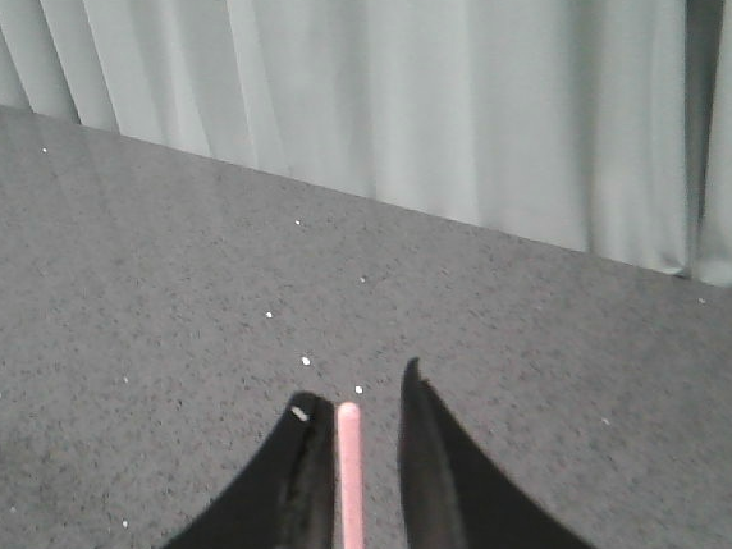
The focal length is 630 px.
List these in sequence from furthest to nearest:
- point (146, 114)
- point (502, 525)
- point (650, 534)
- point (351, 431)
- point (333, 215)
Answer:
1. point (146, 114)
2. point (333, 215)
3. point (650, 534)
4. point (351, 431)
5. point (502, 525)

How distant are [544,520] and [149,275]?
2.012 feet

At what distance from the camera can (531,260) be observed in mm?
608

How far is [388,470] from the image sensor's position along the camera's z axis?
42.3cm

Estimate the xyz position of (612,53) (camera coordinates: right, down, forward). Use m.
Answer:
(0.201, -0.181, 0.521)

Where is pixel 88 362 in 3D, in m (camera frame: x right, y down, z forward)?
(-0.235, 0.075, 0.534)

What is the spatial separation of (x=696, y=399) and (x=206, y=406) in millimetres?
356

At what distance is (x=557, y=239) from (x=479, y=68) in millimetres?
183

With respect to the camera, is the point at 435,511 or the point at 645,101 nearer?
the point at 435,511

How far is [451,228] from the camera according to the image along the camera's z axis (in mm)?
667

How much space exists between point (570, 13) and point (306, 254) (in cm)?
32.4

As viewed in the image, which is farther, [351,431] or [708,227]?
[708,227]

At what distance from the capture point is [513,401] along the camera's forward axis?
0.464m

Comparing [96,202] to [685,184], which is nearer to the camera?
[685,184]

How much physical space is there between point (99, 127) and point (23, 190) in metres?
0.215

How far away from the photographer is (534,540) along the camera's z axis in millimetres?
69

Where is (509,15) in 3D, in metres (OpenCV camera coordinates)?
(0.121, -0.218, 0.534)

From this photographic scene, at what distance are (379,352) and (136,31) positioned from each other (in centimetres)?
59.0

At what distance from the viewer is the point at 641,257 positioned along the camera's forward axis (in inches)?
23.06

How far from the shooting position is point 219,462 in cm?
43.8

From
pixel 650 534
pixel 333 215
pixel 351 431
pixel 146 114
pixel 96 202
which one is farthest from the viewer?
pixel 146 114

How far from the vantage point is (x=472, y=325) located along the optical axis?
0.537 m

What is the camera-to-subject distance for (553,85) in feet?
1.791
